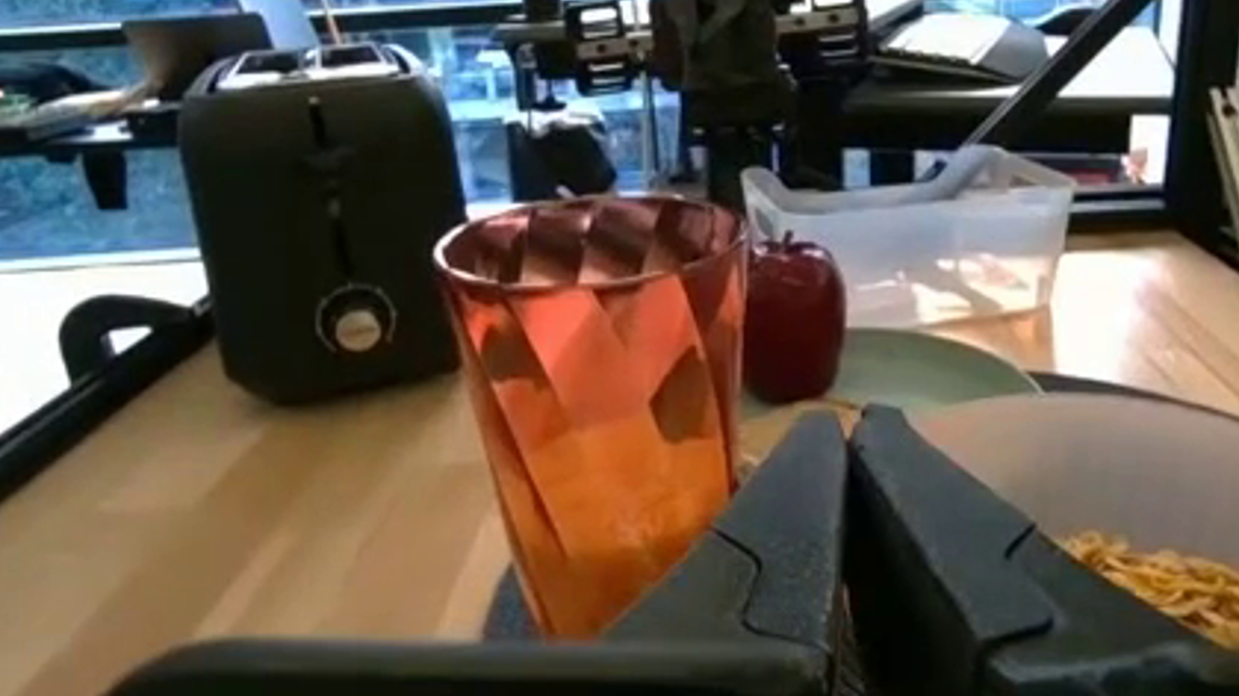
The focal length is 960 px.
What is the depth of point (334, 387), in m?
0.529
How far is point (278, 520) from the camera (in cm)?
42.6
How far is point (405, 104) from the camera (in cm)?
50.6
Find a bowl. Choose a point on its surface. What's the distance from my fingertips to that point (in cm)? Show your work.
Where the fingertips would meet: pixel (832, 445), depth ≈ 11.0 cm
Bowl: pixel (1143, 470), depth ≈ 34.4 cm
Ahead = object depth − fingertip depth = 34.4 − 11.0 = 23.4 cm
Right of the fingertips ≈ 13.4 cm
Down from the fingertips ≈ 5.0 cm
Total distance = √(ahead² + right² + down²) = √(23.4² + 13.4² + 5.0²) = 27.4 cm
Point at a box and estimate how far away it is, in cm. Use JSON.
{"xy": [948, 255], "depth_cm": 58.7}
